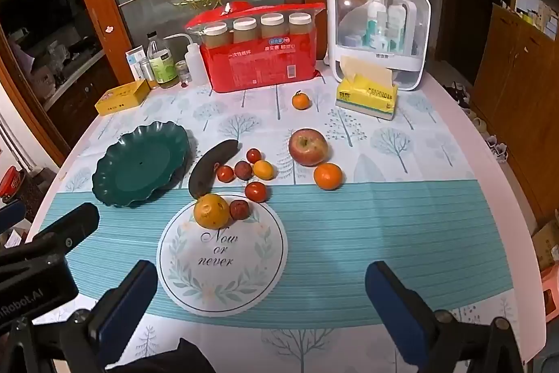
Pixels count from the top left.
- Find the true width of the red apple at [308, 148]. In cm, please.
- roughly 6.6 cm
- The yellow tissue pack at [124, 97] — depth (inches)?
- Maybe 25.8 in.
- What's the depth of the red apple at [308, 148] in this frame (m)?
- That's 0.396 m.
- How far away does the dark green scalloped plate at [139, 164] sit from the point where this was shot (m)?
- Approximately 0.493 m.
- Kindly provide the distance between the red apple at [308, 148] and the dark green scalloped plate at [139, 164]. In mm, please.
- Looks like 356 mm.
